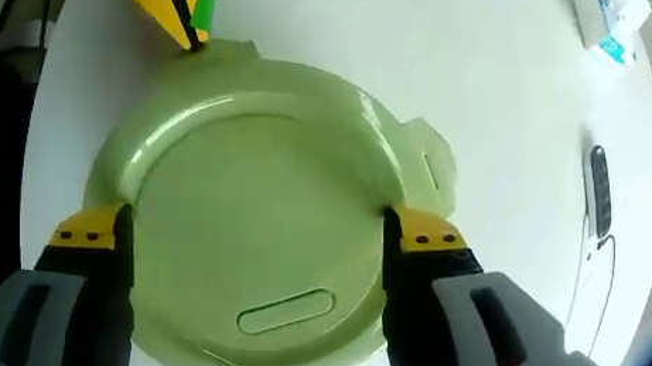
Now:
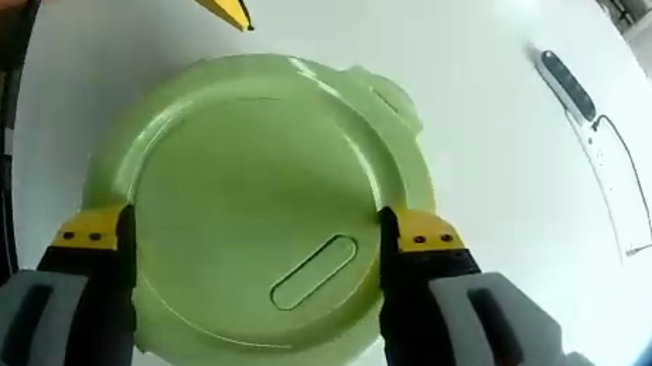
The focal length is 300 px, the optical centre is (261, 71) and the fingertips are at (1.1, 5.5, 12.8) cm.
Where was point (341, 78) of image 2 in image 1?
[397, 130]
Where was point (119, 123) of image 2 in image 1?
[132, 119]
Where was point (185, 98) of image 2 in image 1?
[204, 103]
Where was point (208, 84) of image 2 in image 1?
[230, 91]
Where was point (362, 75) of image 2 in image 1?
[423, 134]
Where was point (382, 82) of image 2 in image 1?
[436, 146]
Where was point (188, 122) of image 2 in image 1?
[203, 128]
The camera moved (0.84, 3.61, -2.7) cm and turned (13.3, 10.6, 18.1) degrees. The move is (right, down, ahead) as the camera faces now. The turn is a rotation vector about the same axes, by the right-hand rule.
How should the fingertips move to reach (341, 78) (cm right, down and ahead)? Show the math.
Same point in image 1: (397, 130)
Lens distortion: large, but it mostly cancels out here
Without the rotation = (397, 130) rotated by (-13.3, -10.6, -18.1) degrees = (363, 161)
Disparity in y = 161 - 78 = 83 px
Pixels from centre = 161 - 71 = 90 px
Depth = (focal length * move down - pixels from centre * move ahead) / disparity = (300 * 3.61 - 90 * (-2.7)) / 83 = (1083 - (-243)) / 83 = 1326 / 83 = 16.0 cm
Right of the camera ≈ 4.4 cm
Down from the camera ≈ 0.4 cm
Offset = (right, down, depth) - fingertips = (4.4, 0.4, 16.0) - (1.1, 5.5, 12.8) = (3.3, -5.1, 3.2) cm
Is that point where the fingertips would close? no
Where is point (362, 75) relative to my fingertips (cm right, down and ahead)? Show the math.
Same point in image 1: (423, 134)
Lens distortion: large, but it mostly cancels out here
Without the rotation = (423, 134) rotated by (-13.3, -10.6, -18.1) degrees = (386, 156)
Disparity in y = 156 - 75 = 81 px
Pixels from centre = 156 - 71 = 85 px
Depth = (focal length * move down - pixels from centre * move ahead) / disparity = (300 * 3.61 - 85 * (-2.7)) / 81 = (1083 - (-229.5)) / 81 = 1312.5 / 81 = 16.2 cm
Right of the camera ≈ 5.7 cm
Down from the camera ≈ 0.2 cm
Offset = (right, down, depth) - fingertips = (5.7, 0.2, 16.2) - (1.1, 5.5, 12.8) = (4.6, -5.3, 3.4) cm
Is that point where the fingertips would close? no
